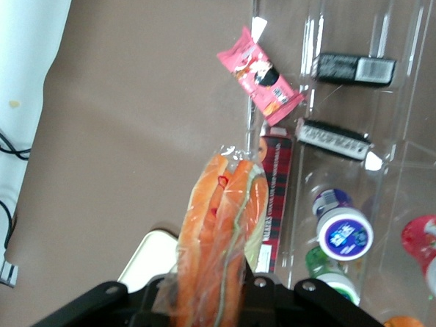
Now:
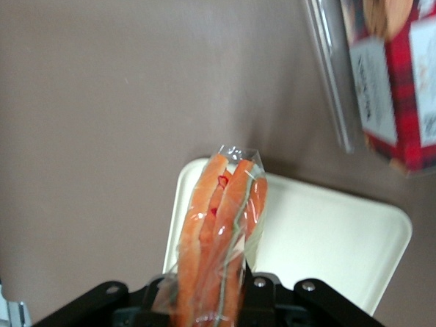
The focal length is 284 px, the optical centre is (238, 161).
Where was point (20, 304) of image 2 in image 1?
[13, 265]
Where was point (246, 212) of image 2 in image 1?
moved
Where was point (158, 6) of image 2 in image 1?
[166, 144]
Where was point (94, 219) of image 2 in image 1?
[85, 235]
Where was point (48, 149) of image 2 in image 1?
[72, 187]
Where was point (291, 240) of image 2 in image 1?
hidden
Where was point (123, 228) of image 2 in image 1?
[101, 247]
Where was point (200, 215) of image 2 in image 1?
moved
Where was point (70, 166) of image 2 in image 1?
[82, 201]
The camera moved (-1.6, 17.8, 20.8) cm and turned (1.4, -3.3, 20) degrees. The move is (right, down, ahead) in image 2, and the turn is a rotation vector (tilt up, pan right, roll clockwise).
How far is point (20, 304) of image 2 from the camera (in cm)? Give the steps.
Match in image 1: (13, 265)
Lens distortion: small
Corrected for the turn = (13, 265) rotated by (-1.4, 3.3, -20) degrees = (84, 335)
Disparity in x = 84 − 20 = 64 px
Pixels from centre = 84 − 238 = -154 px
Depth = (focal length × move right − pixels from centre × move ahead) ÷ disparity = (284 × (-1.6) − (-154) × 20.8) ÷ 64 = (-454.4 − (-3203.2)) ÷ 64 = 2748.8 ÷ 64 = 43.0 cm
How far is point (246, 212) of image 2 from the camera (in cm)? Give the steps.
Match in image 1: it moved, so can't triangulate
Estimated depth ≈ 15.4 cm
